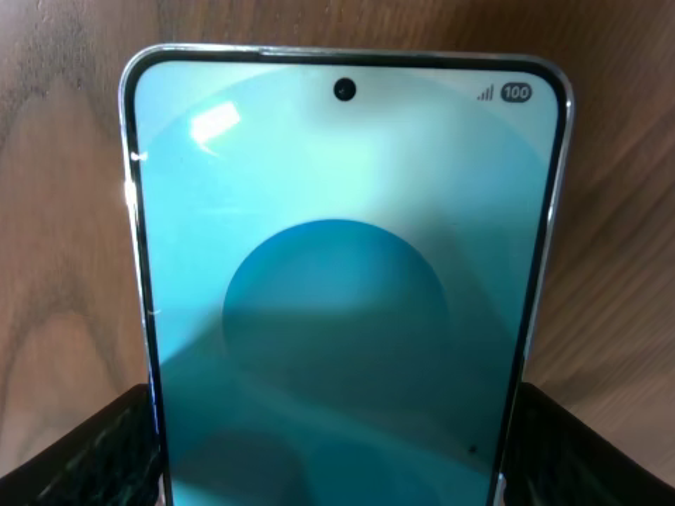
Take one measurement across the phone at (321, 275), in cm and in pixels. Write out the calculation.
Physical span ~ 7.1 cm
Edge pixels: (138, 275), (542, 275)
Span in the image = 542 - 138 = 404 px
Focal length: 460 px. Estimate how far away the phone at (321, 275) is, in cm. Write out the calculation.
Depth = focal length * physical span / span in the image = 460 * 7.1 / 404 = 8.1 cm
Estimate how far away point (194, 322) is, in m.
0.083
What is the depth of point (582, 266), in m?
0.228
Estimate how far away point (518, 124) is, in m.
0.070
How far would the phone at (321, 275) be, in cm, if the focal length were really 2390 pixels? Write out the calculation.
Depth = focal length * physical span / span in the image = 2390 * 7.1 / 404 = 42.0 cm
